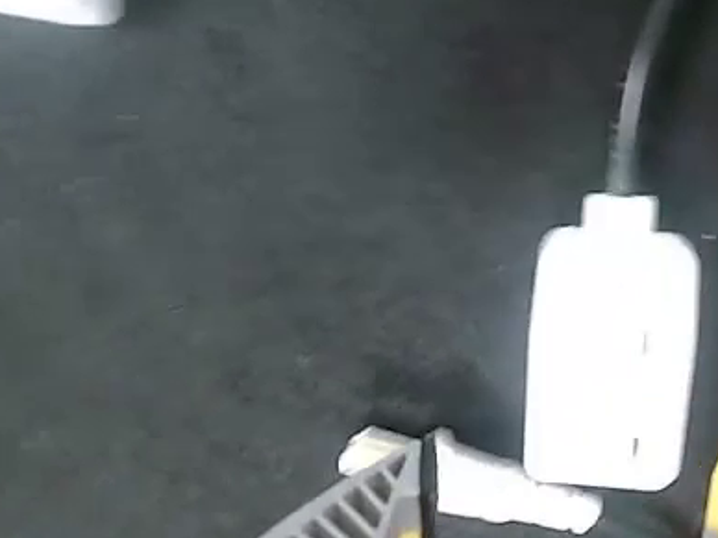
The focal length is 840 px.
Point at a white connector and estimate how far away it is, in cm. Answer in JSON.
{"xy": [615, 304], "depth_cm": 13.9}
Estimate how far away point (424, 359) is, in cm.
18.5
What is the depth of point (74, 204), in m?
0.180
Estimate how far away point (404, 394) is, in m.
0.187
